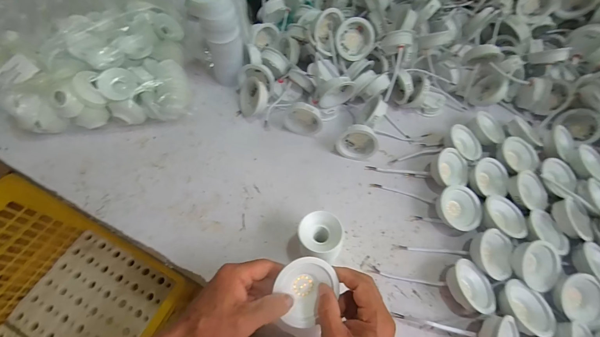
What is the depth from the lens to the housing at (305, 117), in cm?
49.6
